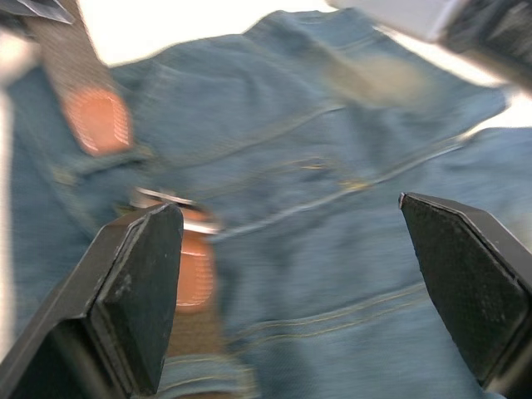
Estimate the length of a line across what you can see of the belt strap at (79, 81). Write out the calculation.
Physical size ≈ 3.7 cm
Opposite edges: (56, 92), (107, 68)
Size in the image = √((107 - 56)² + (92 - 68)²) = 56 px
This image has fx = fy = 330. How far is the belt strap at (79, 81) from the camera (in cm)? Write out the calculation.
Depth = focal length × physical size / size in the image = 330 × 3.7 / 56 = 21.8 cm
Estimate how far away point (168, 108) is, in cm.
27.2
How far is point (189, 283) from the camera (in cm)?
14.3
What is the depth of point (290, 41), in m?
0.41
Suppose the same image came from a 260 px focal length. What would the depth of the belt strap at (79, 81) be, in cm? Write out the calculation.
Depth = focal length × physical size / size in the image = 260 × 3.7 / 56 = 17.2 cm
